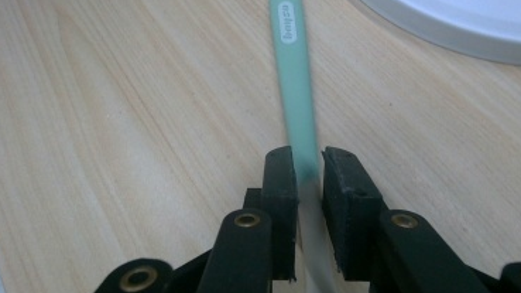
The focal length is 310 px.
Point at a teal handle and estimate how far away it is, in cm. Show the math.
Position in the image: (287, 21)
Endpoints: (280, 85), (309, 81)
Size in the image = √((309 − 280)² + (85 − 81)²) = 29 px
Real size ≈ 1.3 cm
Distance = focal length × real size ÷ size in the image = 310 × 1.3 ÷ 29 = 13.9 cm
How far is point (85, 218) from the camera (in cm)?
12.2
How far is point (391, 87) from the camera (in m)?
0.131
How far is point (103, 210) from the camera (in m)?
0.122
